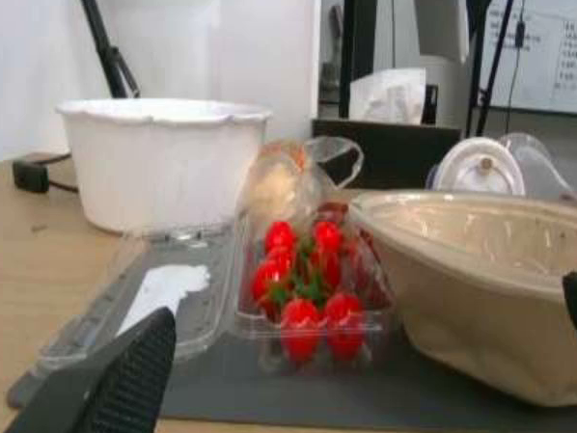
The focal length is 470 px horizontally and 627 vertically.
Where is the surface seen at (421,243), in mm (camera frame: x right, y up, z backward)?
(65, -10, -224)

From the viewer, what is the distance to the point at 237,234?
1.273 feet

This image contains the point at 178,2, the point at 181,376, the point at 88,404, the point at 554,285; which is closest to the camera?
the point at 88,404

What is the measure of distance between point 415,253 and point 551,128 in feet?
9.728

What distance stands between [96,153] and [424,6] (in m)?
1.264

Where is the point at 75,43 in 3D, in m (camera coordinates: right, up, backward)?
(-0.343, 0.209, -0.810)

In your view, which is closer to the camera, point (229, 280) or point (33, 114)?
point (229, 280)

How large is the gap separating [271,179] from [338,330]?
0.241 m

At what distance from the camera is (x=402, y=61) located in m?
2.653

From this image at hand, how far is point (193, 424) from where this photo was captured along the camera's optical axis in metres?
0.221

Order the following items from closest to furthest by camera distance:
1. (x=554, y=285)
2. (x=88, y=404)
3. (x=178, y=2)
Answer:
(x=88, y=404), (x=554, y=285), (x=178, y=2)

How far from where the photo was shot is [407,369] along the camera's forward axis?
0.263m

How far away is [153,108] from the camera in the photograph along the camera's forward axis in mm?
621

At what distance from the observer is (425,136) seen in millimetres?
695

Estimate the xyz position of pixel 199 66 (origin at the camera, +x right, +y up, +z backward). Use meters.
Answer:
(-0.141, 0.181, -0.795)

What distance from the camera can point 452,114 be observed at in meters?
2.640

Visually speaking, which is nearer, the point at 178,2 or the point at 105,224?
the point at 105,224

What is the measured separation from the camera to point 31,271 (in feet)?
1.275

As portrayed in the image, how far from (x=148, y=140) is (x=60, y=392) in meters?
0.367

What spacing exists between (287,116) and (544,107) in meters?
2.170

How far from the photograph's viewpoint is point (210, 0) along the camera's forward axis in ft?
2.545

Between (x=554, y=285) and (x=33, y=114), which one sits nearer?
(x=554, y=285)

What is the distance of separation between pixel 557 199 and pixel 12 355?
422mm
